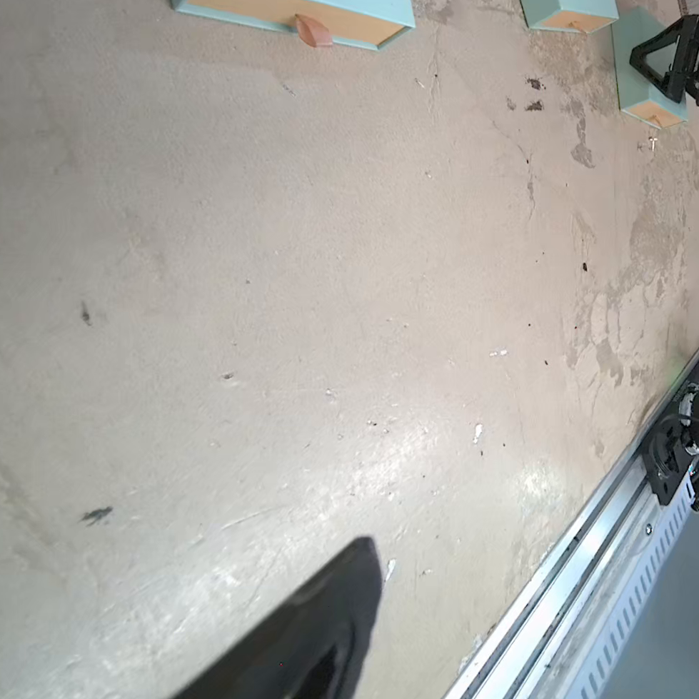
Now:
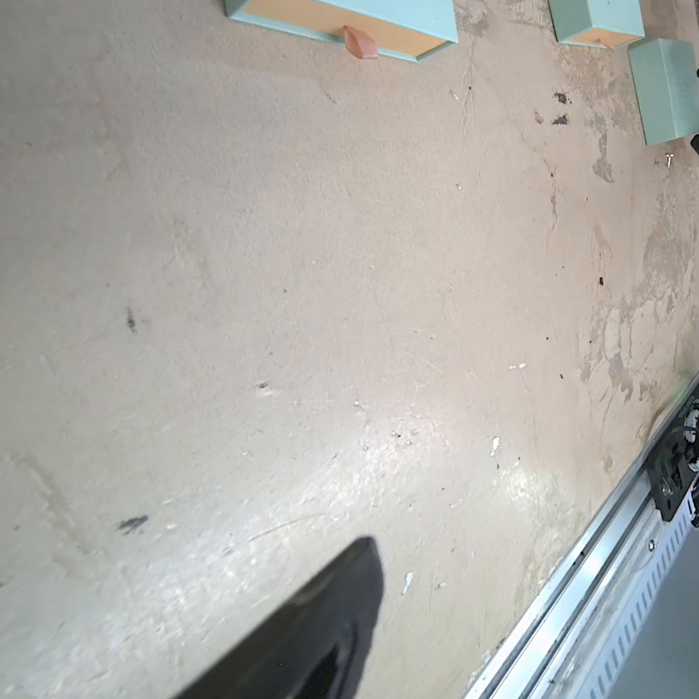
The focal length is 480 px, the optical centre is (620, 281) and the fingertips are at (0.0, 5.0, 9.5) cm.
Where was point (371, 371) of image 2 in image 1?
[342, 361]
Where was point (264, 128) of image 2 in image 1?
[218, 121]
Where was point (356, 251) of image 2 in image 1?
[321, 241]
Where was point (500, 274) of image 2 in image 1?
[476, 262]
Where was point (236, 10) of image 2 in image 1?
[181, 2]
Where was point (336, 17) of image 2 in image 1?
[285, 5]
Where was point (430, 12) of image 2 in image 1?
out of view
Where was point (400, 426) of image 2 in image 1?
[375, 415]
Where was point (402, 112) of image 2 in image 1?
[364, 101]
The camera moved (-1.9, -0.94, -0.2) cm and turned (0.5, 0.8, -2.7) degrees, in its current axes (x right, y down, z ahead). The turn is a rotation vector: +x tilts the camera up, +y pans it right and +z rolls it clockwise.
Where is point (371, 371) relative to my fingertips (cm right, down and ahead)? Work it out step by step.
Same point in image 1: (342, 361)
Lens distortion: small
With the camera's turn undone = (342, 361) rotated by (-0.5, -0.8, 2.7) degrees = (329, 353)
Parallax in x = 329 - 371 = -42 px
Pixels from centre = 329 - 620 = -291 px
Depth = (focal length * move right - pixels from centre * move ahead) / parallax = (480 * (-1.9) - (-291) * (-0.2)) / (-42) = (-912 - 58.2) / (-42) = -970.2 / (-42) = 23.1 cm
Right of the camera: about -12.0 cm
Down from the camera: about 4.1 cm
Offset = (right, down, depth) - fingertips = (-12.0, 4.1, 23.1) - (0.0, 5.0, 9.5) = (-12.0, -0.9, 13.6) cm
If I closed now, would that point be between the fingertips? no
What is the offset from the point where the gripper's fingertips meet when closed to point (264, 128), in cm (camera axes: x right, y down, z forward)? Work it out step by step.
Same point in image 1: (218, 121)
Lens distortion: small
With the camera's turn undone = (218, 121) rotated by (-0.5, -0.8, 2.7) degrees = (216, 105)
Parallax in x = 216 - 264 = -48 px
Pixels from centre = 216 - 620 = -404 px
Depth = (focal length * move right - pixels from centre * move ahead) / parallax = (480 * (-1.9) - (-404) * (-0.2)) / (-48) = (-912 - 80.8) / (-48) = -992.8 / (-48) = 20.7 cm
Right of the camera: about -15.3 cm
Down from the camera: about -6.2 cm
Offset = (right, down, depth) - fingertips = (-15.3, -6.2, 20.7) - (0.0, 5.0, 9.5) = (-15.3, -11.2, 11.2) cm
If I closed now, would that point be between the fingertips? no
